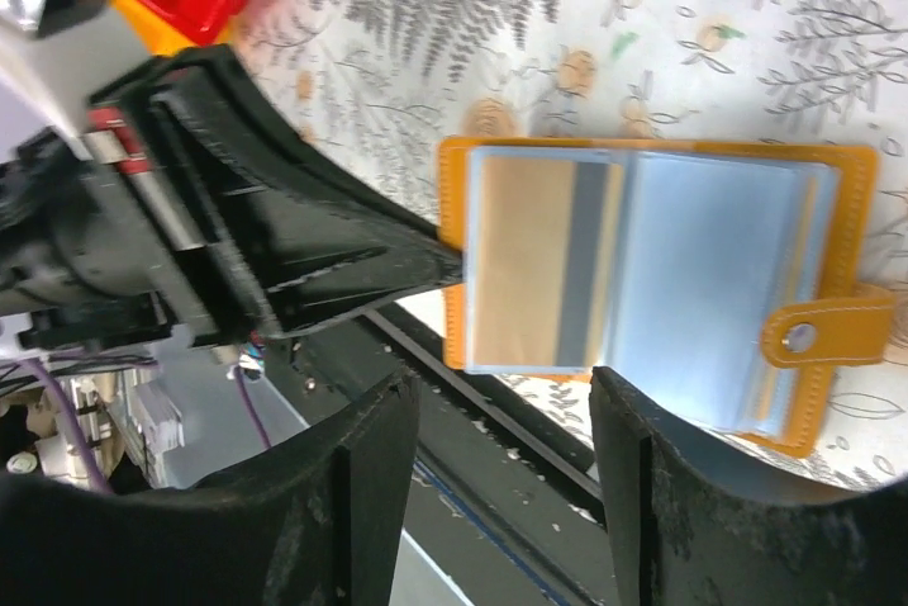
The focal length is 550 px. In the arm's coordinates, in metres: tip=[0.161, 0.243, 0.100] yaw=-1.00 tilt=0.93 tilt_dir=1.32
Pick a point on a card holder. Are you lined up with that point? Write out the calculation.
Card holder: pixel (706, 271)
Where the gripper would land if lowered straight down: (650, 318)
Gap right in the picture: about 0.019 m
Gap up in the picture: about 0.020 m
Picture right, in the arm's axes = (cos(yaw), sin(yaw)) = (cos(-1.00), sin(-1.00)) = (0.540, -0.841)
Picture up, in the arm's axes = (-sin(yaw), cos(yaw)) = (0.841, 0.540)
Move = gap right * picture right + gap up * picture up = 0.019 * (0.540, -0.841) + 0.020 * (0.841, 0.540) = (0.027, -0.005) m
Target = tip + move = (0.161, 0.243) + (0.027, -0.005) = (0.188, 0.238) m
Length of the move = sqrt(0.027^2 + (-0.005)^2) = 0.027 m
Lined up (within 0.02 m)? 0.027 >= 0.02, so no
